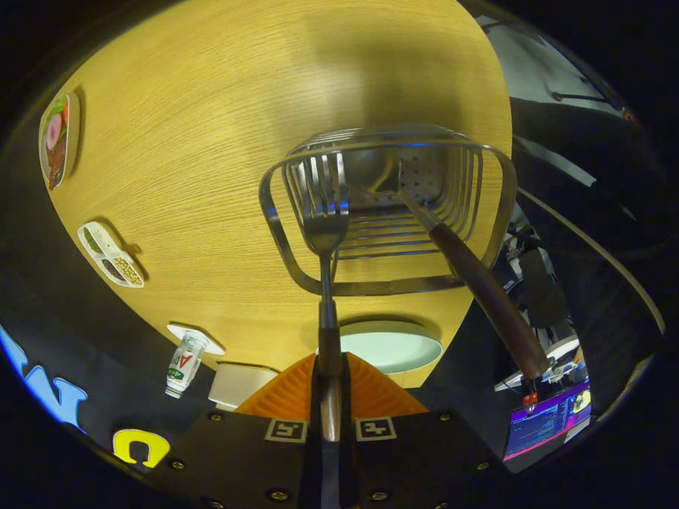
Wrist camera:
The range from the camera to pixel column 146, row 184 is 7.5 inches.
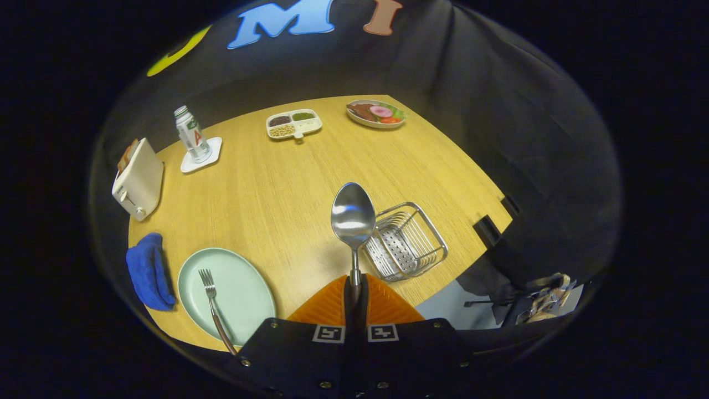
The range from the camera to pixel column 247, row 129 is 16.3 inches.
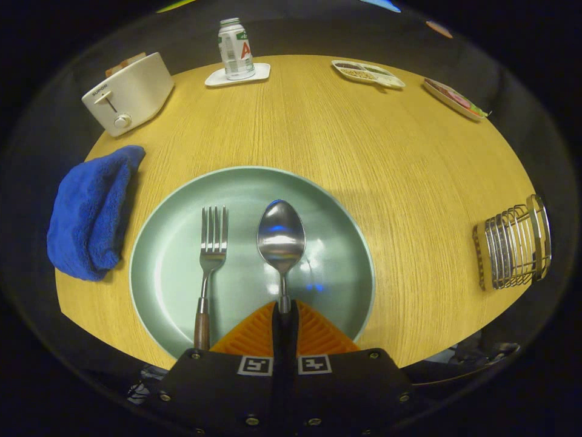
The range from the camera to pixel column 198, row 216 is 6.9 inches.
